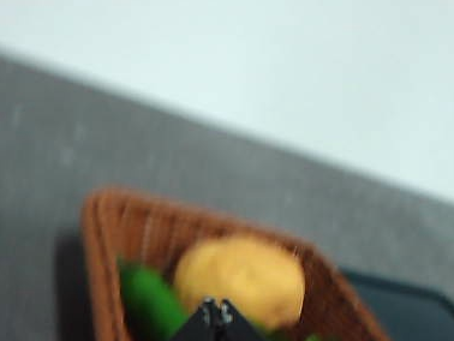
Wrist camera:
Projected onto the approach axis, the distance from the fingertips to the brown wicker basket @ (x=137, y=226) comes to 9 in.
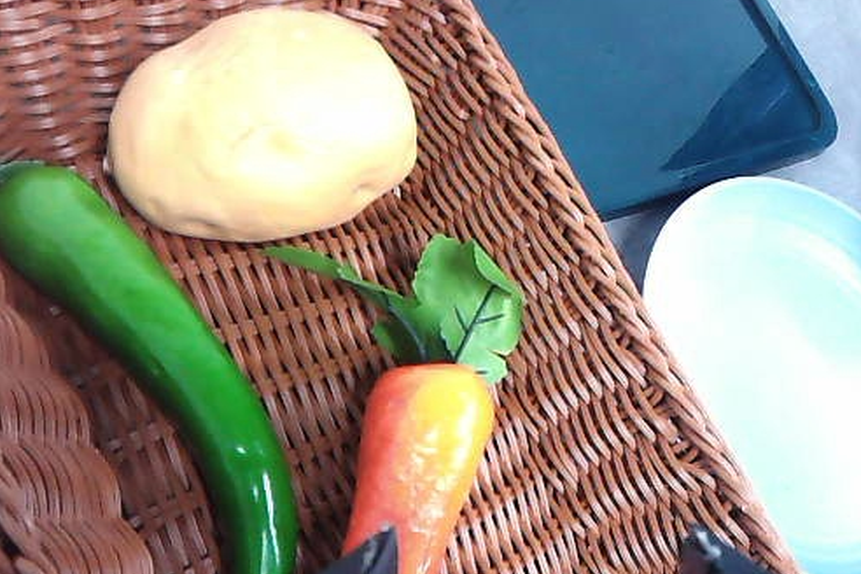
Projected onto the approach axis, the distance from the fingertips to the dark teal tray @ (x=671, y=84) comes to 13 in.
